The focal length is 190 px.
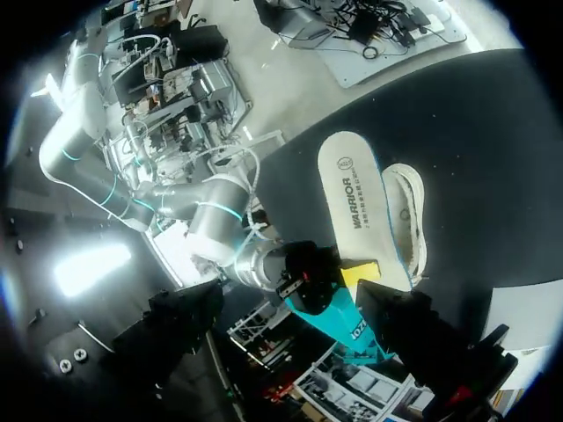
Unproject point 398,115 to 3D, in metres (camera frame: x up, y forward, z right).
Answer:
(0.152, 0.211, 0.165)

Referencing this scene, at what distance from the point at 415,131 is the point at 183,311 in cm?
31.9

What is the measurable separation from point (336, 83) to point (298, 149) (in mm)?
806

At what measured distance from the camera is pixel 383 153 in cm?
27.1

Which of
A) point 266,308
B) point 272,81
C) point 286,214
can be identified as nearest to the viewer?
point 286,214

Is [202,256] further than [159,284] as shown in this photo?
No

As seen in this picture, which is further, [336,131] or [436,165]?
[336,131]

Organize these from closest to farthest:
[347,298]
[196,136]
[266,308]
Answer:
[347,298] → [196,136] → [266,308]

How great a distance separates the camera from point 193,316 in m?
0.068

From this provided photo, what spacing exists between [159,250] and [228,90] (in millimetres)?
4783

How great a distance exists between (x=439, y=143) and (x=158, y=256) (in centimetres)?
577.0

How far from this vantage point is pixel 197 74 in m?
1.290

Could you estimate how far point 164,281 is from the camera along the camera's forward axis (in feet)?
12.847

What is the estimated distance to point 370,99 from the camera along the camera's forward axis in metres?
0.229

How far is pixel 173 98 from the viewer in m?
1.402

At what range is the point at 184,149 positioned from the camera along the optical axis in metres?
2.768

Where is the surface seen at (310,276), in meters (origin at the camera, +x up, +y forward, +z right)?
(-0.077, 0.229, 0.028)

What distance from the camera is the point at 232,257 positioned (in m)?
0.345

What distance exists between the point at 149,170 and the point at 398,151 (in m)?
2.001

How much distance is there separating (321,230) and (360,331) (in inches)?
12.62

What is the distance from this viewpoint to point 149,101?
152.1 centimetres

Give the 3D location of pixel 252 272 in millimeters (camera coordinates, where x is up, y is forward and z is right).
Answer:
(-95, 303, -60)

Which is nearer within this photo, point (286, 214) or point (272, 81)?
point (286, 214)
